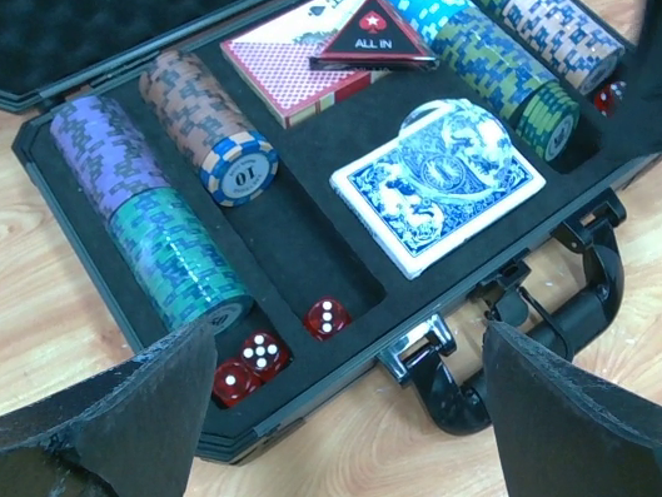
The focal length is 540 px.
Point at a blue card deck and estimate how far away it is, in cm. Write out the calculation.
Pixel: (438, 183)
Edge pixels: (400, 133), (476, 232)
Size in pixels = √((476 - 400)² + (232 - 133)²) = 125 px
True size ≈ 6.4 cm
Distance = focal length × true size / size in pixels = 540 × 6.4 / 125 = 27.6 cm
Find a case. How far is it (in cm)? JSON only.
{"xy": [54, 29], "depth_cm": 29.6}
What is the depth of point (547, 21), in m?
0.314
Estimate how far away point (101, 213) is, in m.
0.255
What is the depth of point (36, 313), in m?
0.295
